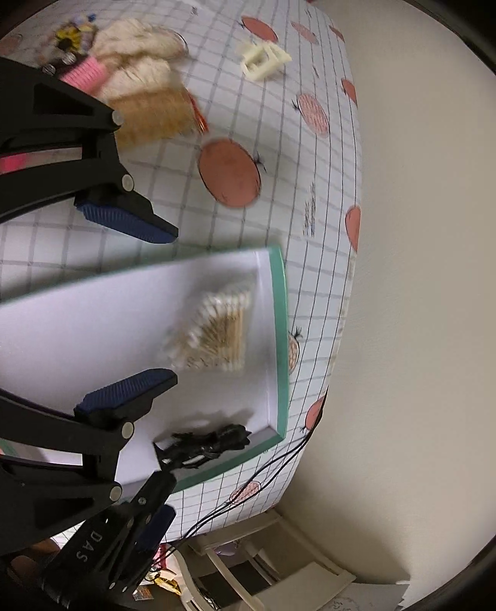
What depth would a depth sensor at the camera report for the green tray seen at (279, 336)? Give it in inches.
8.7 in.
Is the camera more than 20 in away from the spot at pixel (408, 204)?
No.
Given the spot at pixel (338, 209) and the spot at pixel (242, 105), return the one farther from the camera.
The spot at pixel (338, 209).
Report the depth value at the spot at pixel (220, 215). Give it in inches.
7.5 in.
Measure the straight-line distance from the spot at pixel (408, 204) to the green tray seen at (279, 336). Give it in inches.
11.0 in.
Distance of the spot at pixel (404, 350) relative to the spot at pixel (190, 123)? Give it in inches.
14.4 in.
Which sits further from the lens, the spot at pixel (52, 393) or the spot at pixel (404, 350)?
The spot at pixel (404, 350).
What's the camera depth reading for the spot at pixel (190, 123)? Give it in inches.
5.5 in.
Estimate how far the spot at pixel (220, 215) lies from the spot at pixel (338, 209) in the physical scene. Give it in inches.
6.8 in.
